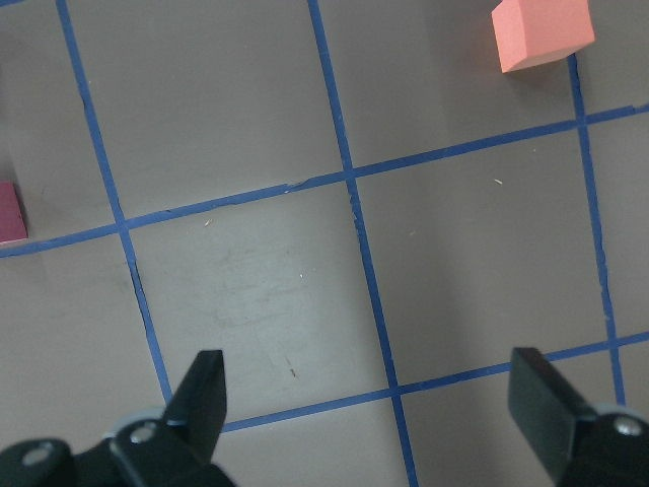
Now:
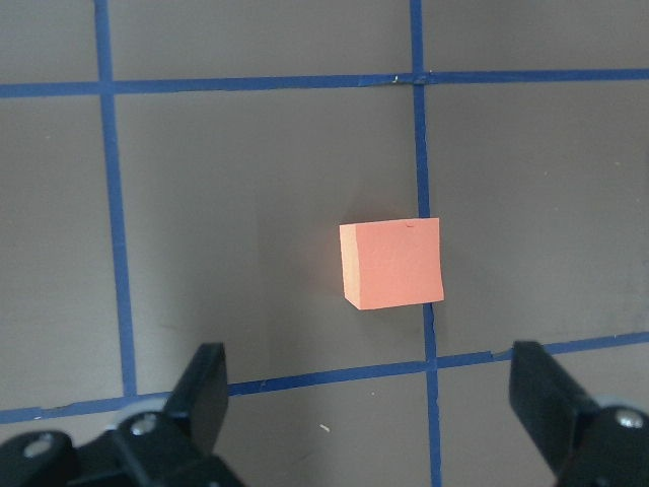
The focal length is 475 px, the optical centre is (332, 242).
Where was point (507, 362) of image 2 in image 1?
[647, 113]
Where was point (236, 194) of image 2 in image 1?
out of view
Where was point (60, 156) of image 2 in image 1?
out of view
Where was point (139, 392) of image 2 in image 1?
[353, 164]
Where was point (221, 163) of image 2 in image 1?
out of view
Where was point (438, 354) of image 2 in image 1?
[586, 112]
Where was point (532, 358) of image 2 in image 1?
on the gripper
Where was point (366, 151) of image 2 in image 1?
out of view
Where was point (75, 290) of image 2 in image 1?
[298, 93]
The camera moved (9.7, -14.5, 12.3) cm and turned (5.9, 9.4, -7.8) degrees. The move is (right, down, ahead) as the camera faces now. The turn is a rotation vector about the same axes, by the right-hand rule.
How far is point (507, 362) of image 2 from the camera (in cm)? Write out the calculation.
Match in image 1: (647, 113)
Lens distortion: small
Without the rotation = (647, 113) rotated by (-5.9, -9.4, 7.8) degrees = (550, 207)
Disparity in y = 207 - 362 = -155 px
Pixels from centre = 207 - 242 = -35 px
Depth = (focal length * move down - pixels from centre * move ahead) / disparity = (475 * (-14.5) - (-35) * 12.3) / (-155) = (-6887.5 - (-430.5)) / (-155) = -6457 / (-155) = 41.7 cm
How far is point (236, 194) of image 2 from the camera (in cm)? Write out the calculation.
Match in image 1: out of view, so can't triangulate
Depth by eye ~ 37.2 cm
